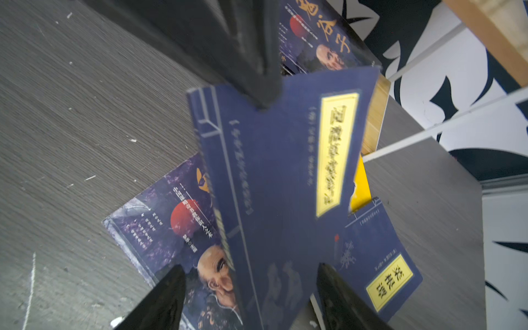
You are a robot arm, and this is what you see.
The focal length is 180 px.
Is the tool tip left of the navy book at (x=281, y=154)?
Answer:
yes
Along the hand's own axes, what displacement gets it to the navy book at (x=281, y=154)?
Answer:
right by 0.020 m; up by 0.042 m; forward by 0.044 m
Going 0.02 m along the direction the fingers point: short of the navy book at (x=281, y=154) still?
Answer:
yes
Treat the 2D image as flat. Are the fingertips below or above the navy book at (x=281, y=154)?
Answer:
below
